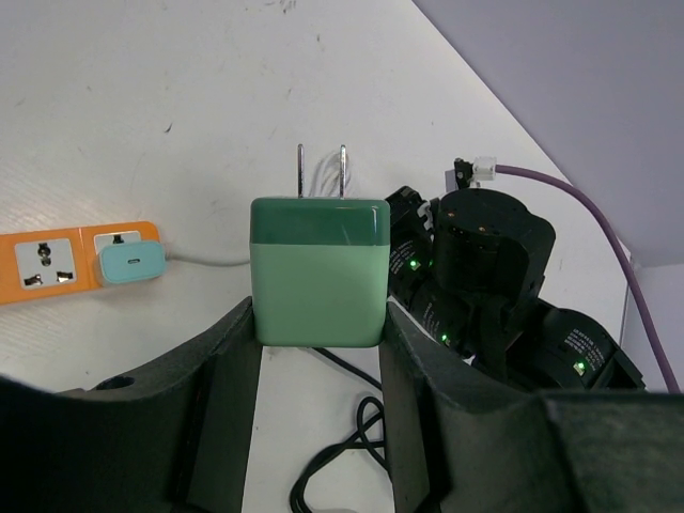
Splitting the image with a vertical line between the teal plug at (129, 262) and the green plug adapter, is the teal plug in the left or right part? Left
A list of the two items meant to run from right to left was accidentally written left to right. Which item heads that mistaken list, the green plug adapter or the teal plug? The teal plug
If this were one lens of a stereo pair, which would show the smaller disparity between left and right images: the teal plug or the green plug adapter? The teal plug
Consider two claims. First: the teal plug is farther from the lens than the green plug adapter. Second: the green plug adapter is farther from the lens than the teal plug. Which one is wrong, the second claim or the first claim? The second claim
